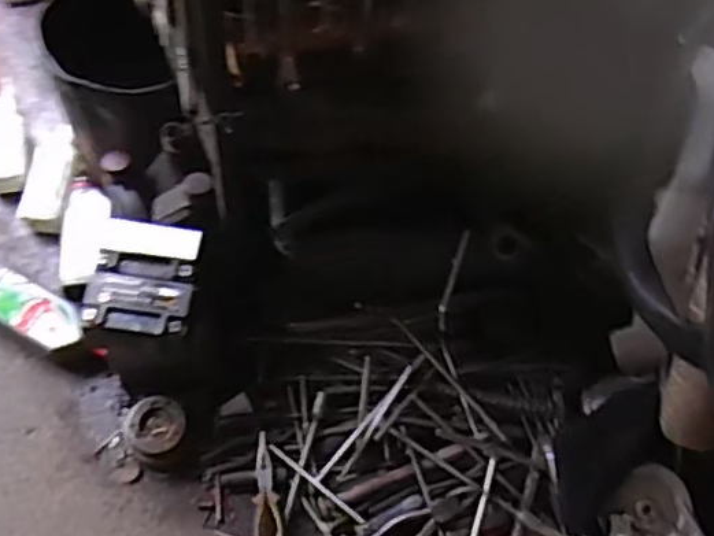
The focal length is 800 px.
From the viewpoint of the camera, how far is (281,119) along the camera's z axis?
1.125 meters

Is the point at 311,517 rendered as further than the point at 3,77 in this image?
No

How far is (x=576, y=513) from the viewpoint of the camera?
1190 mm

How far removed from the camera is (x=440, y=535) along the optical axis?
3.845 ft

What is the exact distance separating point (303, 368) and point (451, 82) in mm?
517

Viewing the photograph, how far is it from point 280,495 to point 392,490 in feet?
0.558

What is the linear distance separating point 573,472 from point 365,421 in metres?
0.320

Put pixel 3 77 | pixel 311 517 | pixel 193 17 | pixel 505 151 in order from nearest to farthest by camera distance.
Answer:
pixel 193 17
pixel 505 151
pixel 311 517
pixel 3 77

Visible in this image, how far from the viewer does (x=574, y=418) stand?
1253 mm

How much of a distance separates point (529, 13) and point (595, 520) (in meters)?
0.722

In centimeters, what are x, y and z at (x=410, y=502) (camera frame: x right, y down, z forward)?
(7.9, 35.2, 119.7)

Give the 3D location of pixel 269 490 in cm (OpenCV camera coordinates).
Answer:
(-13.3, 33.6, 119.1)

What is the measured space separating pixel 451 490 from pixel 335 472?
6.93 inches

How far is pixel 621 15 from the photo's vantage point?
918 millimetres

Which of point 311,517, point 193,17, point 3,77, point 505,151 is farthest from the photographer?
point 3,77

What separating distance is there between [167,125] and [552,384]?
0.720 metres

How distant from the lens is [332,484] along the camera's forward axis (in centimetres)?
120.9

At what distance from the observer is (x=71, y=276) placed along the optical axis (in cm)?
130.3

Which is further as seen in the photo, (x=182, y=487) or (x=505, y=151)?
(x=182, y=487)

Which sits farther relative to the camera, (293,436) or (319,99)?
(293,436)

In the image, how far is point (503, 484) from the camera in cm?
121.9

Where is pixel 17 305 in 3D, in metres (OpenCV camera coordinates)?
(-0.558, 0.061, 1.267)

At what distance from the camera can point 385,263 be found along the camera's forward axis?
4.061ft
